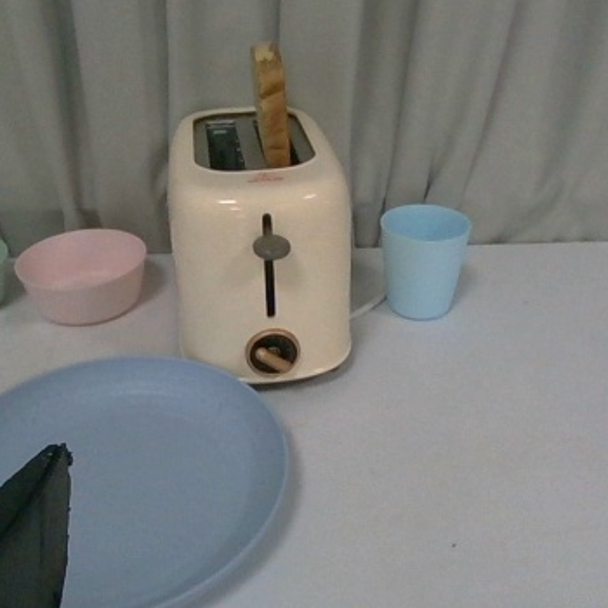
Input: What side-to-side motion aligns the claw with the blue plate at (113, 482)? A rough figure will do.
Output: Left: 11 centimeters
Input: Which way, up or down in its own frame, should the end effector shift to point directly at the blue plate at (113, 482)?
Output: Down
